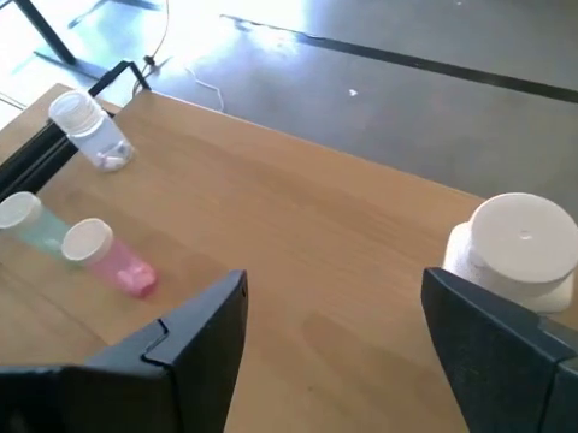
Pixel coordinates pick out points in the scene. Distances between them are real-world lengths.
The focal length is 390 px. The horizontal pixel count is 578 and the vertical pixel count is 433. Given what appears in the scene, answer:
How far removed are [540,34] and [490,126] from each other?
645 millimetres

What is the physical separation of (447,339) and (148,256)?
0.752 feet

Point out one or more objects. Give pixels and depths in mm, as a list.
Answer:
- large white-capped bottle (519,251): 139 mm

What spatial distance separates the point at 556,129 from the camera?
55.53 inches

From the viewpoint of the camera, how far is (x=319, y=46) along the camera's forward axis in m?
1.928

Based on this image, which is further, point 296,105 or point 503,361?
point 296,105

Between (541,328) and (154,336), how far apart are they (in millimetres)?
68

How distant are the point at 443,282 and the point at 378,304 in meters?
0.140

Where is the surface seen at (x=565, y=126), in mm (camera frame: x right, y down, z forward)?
(1039, -338, 1411)

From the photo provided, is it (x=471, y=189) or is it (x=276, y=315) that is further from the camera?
(x=471, y=189)

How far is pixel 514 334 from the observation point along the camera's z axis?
66 millimetres

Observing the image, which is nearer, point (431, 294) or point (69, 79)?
point (431, 294)

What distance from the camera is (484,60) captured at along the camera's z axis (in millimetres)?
1672

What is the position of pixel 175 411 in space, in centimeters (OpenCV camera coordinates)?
(-1.7, 3.0, 5.9)

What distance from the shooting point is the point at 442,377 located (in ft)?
0.653

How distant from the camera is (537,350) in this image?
0.061m

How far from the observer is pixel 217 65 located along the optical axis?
6.583 ft

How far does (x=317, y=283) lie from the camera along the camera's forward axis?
9.48 inches
